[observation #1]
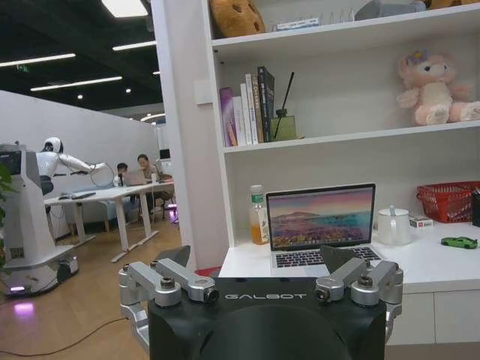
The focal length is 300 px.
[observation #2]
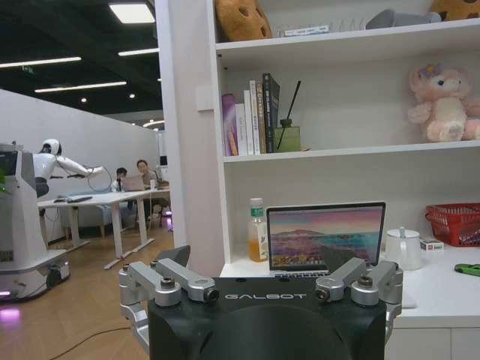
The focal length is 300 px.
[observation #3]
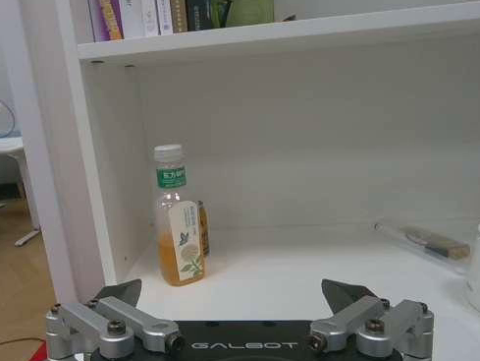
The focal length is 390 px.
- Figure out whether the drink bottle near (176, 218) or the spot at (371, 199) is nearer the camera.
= drink bottle near (176, 218)
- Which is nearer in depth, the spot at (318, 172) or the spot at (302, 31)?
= spot at (302, 31)
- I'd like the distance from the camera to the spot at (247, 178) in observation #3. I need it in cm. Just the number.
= 75.9
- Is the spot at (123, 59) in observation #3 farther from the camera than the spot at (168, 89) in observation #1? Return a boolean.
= False
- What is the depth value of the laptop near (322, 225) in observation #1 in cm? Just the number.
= 85.5
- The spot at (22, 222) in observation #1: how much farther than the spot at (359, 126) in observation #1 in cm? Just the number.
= 140.2
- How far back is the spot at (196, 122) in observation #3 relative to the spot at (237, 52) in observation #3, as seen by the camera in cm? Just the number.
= 14.2
